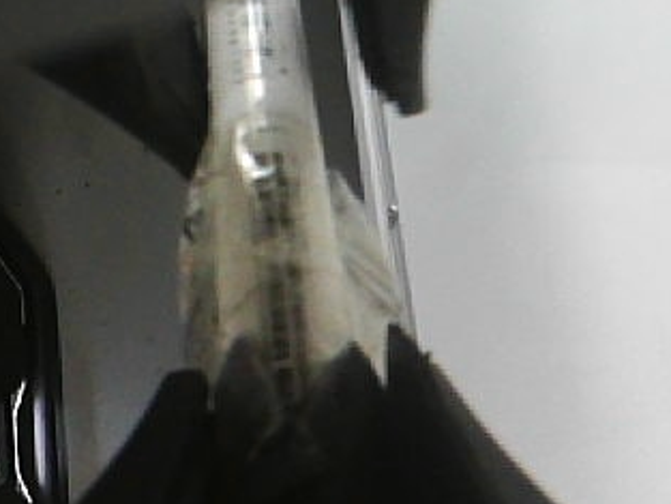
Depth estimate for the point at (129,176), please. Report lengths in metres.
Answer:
Approximately 1.105 m.
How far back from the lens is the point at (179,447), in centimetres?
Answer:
Around 9.6 cm.
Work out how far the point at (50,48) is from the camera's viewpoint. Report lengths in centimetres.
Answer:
About 13.1 cm from the camera.
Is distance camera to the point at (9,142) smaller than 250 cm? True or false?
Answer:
true
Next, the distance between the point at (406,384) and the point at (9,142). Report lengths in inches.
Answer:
Around 41.2 in, point to point.
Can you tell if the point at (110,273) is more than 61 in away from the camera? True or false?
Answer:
false
